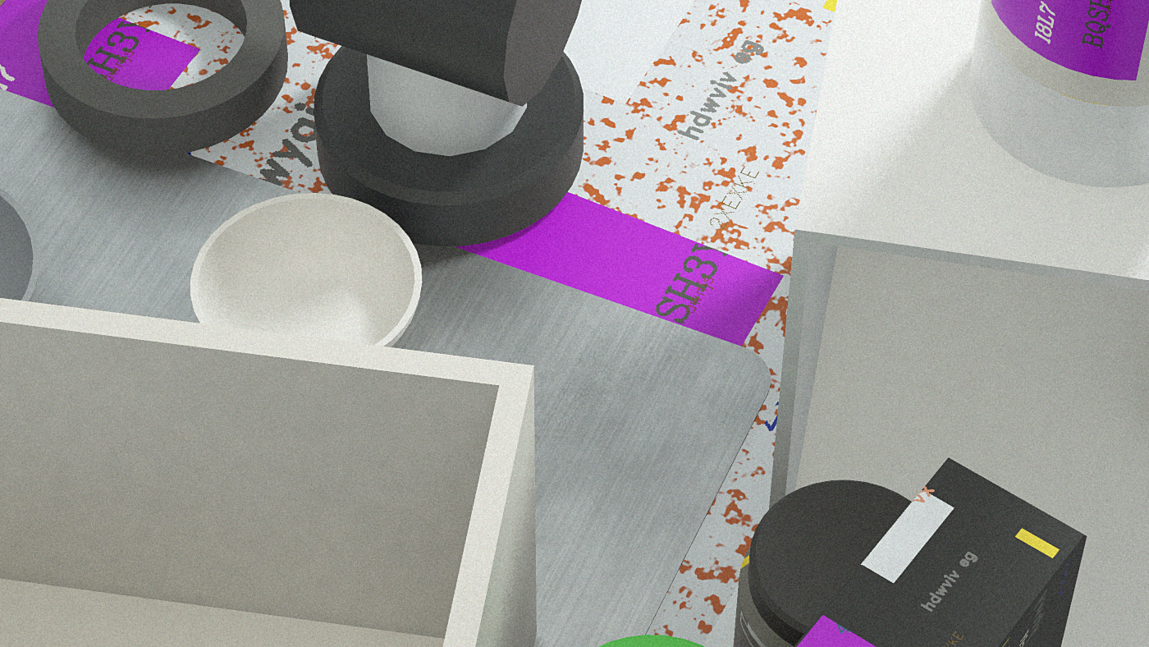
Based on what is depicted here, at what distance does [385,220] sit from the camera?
1.296 metres

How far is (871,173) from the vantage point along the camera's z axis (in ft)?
3.409

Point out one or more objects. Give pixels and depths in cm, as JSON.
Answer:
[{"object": "bowl", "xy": [309, 271], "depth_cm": 131.1}]

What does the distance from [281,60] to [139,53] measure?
0.071 metres

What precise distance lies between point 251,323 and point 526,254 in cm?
12.2

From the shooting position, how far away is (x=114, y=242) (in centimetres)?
132.6

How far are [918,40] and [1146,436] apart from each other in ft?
0.847

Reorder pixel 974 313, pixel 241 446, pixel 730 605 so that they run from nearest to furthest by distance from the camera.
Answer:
1. pixel 241 446
2. pixel 730 605
3. pixel 974 313

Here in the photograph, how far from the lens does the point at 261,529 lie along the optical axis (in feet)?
3.805

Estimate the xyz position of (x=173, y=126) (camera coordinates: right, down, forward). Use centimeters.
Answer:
(-17.4, -8.6, 134.4)

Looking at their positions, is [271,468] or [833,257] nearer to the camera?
[271,468]

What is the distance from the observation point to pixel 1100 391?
1273mm

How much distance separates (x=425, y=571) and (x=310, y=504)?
0.054 m

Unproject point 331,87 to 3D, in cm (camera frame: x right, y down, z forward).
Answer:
(-10.5, -10.2, 133.5)

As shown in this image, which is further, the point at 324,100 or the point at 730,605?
the point at 324,100

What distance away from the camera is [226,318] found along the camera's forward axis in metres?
1.288

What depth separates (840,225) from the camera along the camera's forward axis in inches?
40.35

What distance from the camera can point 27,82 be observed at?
1.386 metres
